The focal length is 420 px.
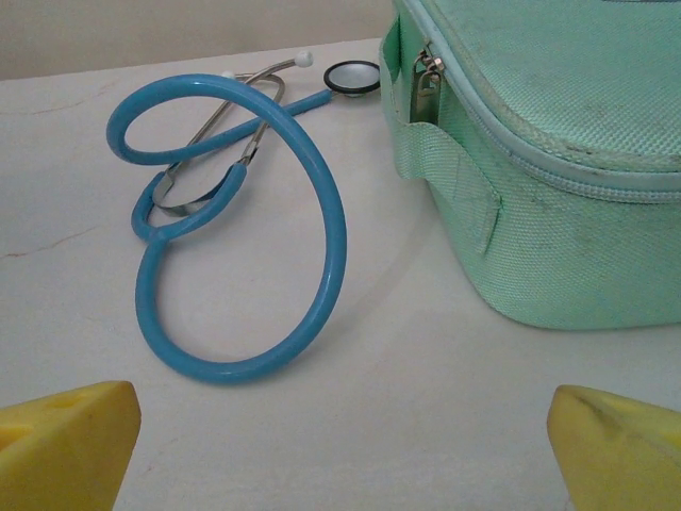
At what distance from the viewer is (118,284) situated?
0.715 feet

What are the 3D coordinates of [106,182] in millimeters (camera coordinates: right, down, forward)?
(-153, -48, 275)

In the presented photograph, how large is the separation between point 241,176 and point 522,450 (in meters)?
0.190

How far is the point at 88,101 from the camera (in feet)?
1.149

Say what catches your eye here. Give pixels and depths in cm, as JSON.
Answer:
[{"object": "case", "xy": [553, 192], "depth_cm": 12.9}, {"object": "stethoscope", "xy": [229, 369], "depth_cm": 17.2}]

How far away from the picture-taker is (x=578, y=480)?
0.084 m

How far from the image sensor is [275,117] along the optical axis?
0.159 metres

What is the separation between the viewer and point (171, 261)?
0.222m

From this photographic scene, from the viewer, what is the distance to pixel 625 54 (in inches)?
5.99

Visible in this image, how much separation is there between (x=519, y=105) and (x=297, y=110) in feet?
0.642

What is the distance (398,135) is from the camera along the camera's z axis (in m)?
0.197

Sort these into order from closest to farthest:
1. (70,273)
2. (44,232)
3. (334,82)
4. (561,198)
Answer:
(561,198) → (70,273) → (44,232) → (334,82)

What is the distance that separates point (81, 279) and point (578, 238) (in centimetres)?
23.4

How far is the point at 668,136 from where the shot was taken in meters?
0.116

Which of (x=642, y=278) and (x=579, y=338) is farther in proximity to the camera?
(x=579, y=338)

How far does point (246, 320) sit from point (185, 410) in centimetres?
4.6

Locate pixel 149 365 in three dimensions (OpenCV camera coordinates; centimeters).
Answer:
(-8.4, 4.9, 18.6)

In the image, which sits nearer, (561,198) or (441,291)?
(561,198)
